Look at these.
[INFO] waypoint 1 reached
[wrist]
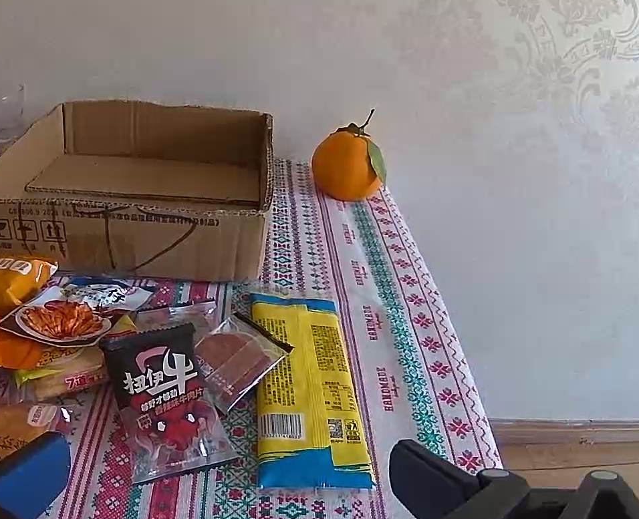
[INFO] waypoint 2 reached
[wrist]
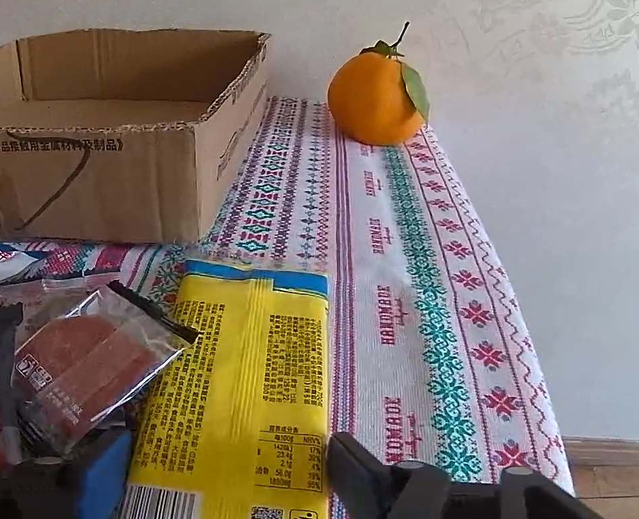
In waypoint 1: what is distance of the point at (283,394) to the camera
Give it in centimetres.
29.3 centimetres
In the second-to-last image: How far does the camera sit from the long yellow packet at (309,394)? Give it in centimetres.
29.8 centimetres
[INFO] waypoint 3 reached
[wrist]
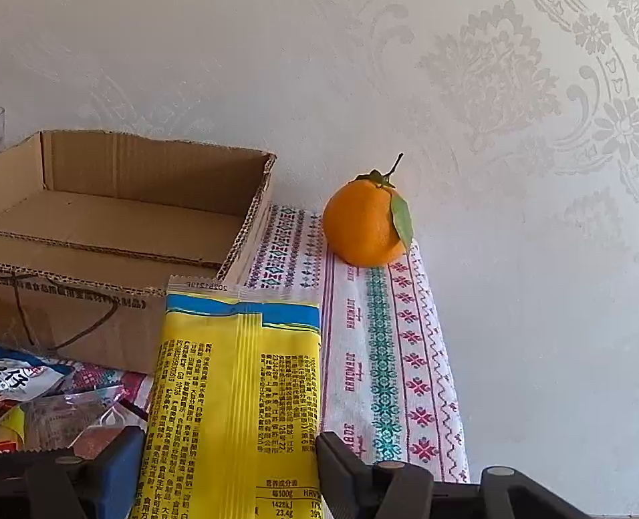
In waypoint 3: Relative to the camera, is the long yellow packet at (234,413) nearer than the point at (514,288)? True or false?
True
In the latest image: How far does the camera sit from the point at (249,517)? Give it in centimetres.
11.0 centimetres
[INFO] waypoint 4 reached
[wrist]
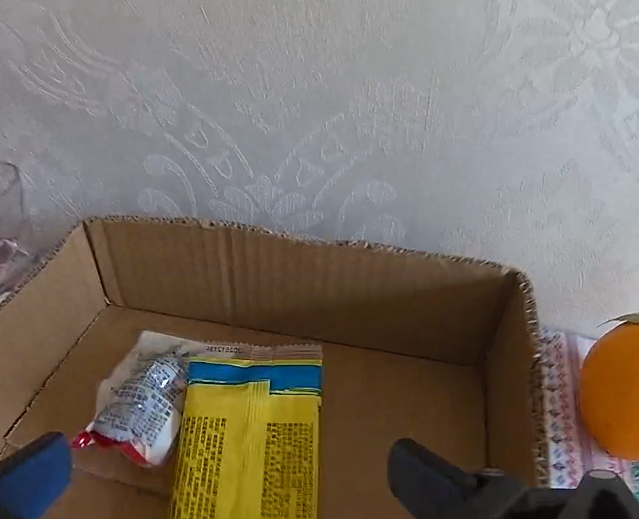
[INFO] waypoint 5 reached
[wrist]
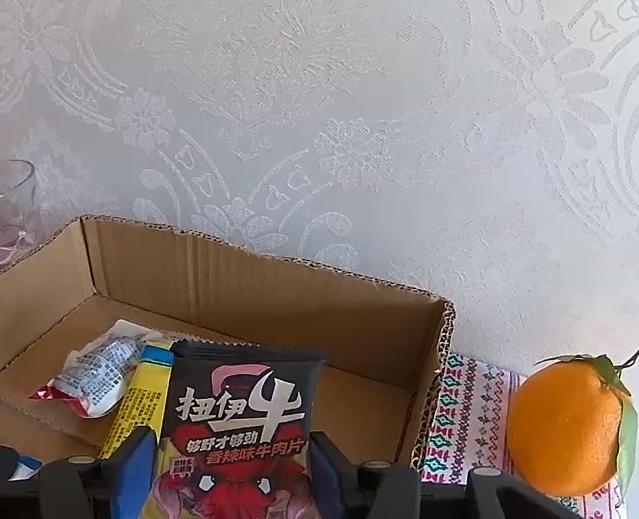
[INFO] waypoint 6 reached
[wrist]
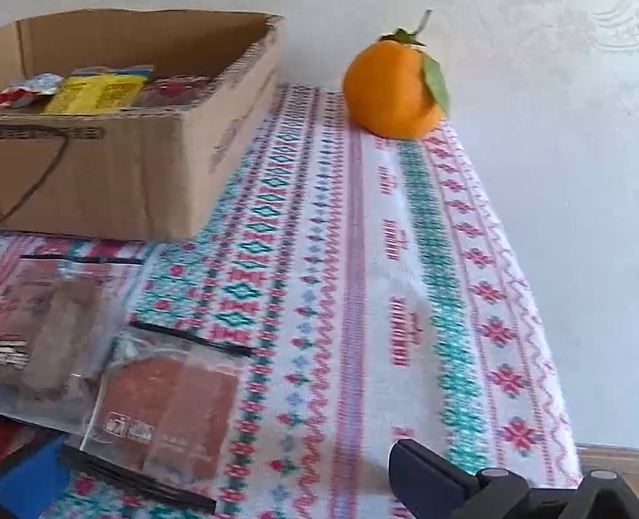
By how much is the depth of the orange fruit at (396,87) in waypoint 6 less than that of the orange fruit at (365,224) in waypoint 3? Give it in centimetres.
8.5 centimetres
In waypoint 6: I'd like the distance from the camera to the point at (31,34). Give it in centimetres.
37.7 centimetres
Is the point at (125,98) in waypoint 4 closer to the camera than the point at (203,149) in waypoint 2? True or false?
False
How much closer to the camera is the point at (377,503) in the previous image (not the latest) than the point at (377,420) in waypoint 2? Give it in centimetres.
10.2 centimetres
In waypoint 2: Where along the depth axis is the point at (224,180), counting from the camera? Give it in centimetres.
27.0 centimetres
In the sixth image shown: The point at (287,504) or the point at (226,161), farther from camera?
The point at (226,161)
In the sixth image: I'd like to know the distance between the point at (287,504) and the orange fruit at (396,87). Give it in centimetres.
30.8 centimetres
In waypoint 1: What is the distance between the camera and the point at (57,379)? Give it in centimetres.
25.3 centimetres
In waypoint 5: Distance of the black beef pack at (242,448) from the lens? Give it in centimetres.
12.9 centimetres
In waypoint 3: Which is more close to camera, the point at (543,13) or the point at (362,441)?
The point at (362,441)
